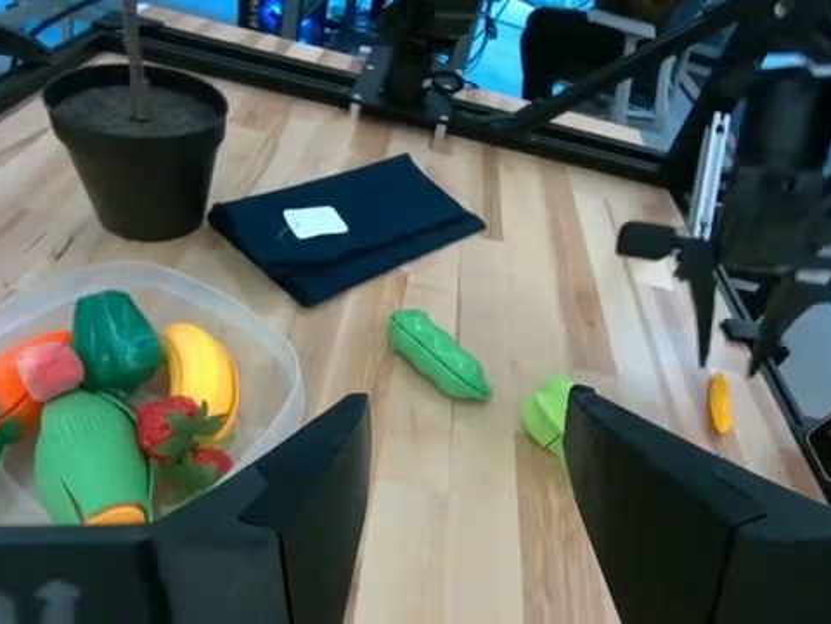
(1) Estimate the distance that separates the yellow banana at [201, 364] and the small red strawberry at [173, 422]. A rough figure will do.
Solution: The 3D distance between the yellow banana at [201, 364] and the small red strawberry at [173, 422] comes to 6 centimeters.
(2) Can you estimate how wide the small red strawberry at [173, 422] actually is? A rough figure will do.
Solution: Edge to edge, the small red strawberry at [173, 422] spans 3 centimeters.
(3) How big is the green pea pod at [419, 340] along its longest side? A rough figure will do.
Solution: In real life, the green pea pod at [419, 340] is about 9 centimeters long.
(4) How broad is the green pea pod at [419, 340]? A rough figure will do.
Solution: The width of the green pea pod at [419, 340] is 3 centimeters.
